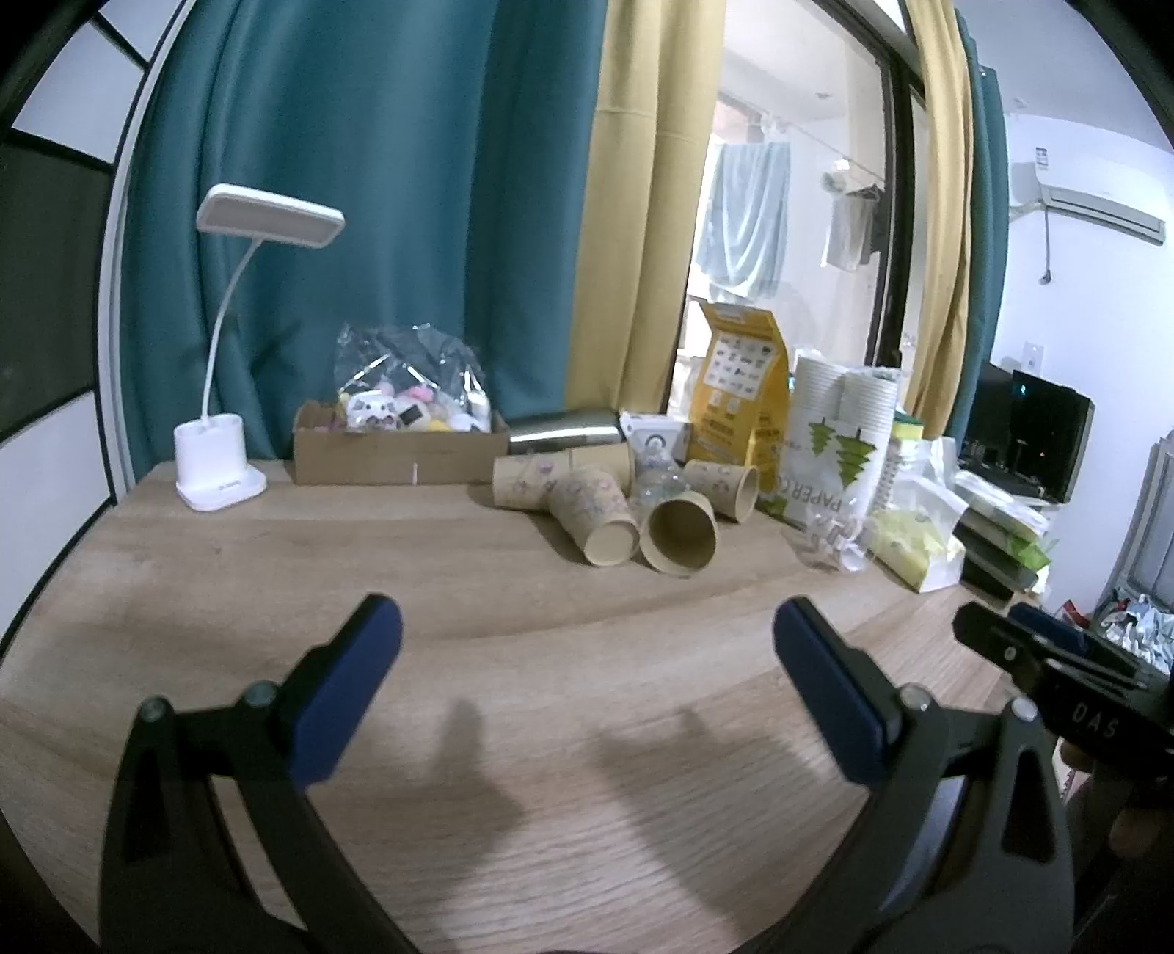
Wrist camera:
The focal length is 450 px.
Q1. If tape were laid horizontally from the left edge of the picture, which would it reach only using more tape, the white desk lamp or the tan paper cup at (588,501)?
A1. The tan paper cup.

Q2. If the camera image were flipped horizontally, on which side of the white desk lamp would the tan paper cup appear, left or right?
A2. Left.

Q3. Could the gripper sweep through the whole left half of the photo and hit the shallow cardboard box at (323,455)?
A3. Yes.

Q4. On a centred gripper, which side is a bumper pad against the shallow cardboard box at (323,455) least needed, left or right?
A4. Right.

